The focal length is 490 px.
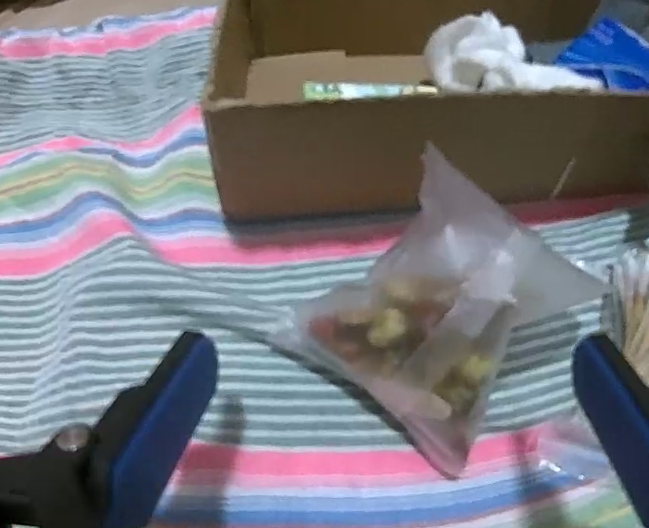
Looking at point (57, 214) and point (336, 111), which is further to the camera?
point (57, 214)

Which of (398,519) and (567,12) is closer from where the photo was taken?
(398,519)

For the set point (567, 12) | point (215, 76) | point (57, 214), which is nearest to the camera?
point (215, 76)

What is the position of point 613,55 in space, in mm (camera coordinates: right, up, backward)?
(136, 98, -184)

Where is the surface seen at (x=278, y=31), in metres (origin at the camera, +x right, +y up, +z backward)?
(-0.027, 0.124, -0.238)

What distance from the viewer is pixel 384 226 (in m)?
0.19

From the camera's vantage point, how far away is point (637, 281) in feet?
0.49

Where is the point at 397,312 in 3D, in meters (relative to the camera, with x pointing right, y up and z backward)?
(0.019, -0.013, -0.128)

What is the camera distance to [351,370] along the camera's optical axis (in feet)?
0.46

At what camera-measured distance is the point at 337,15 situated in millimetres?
233

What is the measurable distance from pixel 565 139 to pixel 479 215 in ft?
0.22

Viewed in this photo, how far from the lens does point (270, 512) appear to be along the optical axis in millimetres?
129

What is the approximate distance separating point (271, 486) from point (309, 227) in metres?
0.10

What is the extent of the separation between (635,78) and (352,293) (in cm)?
16.6

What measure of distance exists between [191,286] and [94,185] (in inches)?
3.17

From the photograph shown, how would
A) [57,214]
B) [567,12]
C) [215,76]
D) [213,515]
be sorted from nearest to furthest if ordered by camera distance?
[213,515] → [215,76] → [57,214] → [567,12]

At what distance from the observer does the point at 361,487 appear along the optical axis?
14.0 cm

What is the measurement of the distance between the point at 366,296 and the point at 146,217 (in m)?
0.12

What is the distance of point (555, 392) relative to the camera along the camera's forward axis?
0.510 ft

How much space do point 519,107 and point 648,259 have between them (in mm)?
76

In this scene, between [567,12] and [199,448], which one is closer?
[199,448]

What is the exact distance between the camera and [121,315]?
0.16 m

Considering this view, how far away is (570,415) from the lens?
151 millimetres
